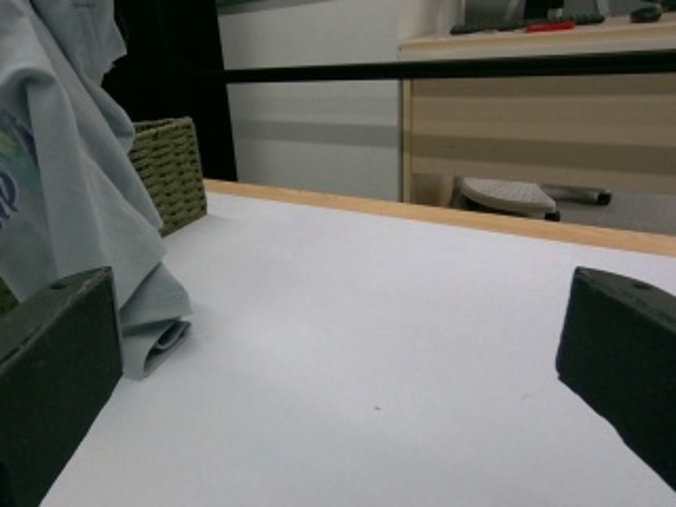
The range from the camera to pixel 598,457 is 0.24 m.
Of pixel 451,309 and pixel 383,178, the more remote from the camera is pixel 383,178.
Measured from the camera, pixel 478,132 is 1.50 m away.
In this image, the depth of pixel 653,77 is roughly 1.25 m.
